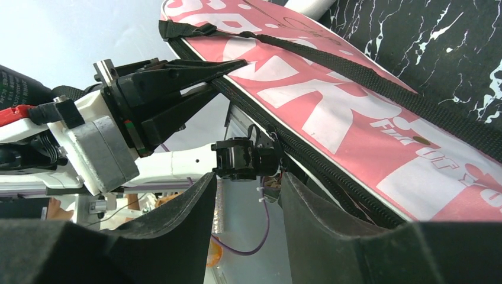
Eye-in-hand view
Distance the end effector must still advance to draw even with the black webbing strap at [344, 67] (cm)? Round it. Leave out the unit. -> 12
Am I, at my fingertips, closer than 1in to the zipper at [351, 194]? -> no
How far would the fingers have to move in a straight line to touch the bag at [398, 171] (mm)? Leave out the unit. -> 90
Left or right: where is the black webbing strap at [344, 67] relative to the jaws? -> right
